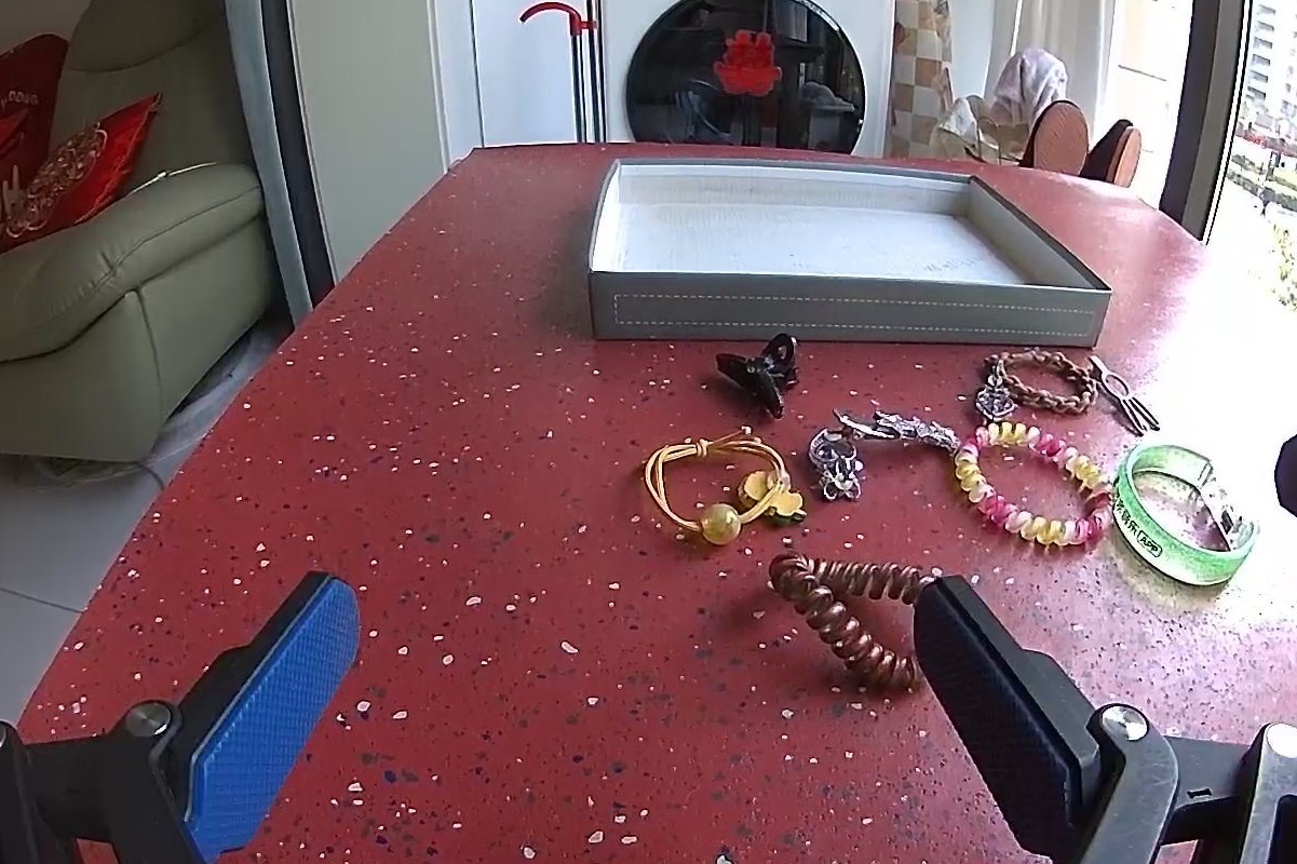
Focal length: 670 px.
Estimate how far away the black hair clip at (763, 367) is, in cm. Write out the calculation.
Real size ≈ 3.2 cm
Endpoints: (745, 390), (791, 336)
Size in pixels = √((791 - 745)² + (390 - 336)²) = 71 px
Depth = focal length × real size / size in pixels = 670 × 3.2 / 71 = 30.2 cm
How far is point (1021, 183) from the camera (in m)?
0.58
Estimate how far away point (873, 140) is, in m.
1.31
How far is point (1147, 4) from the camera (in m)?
0.99
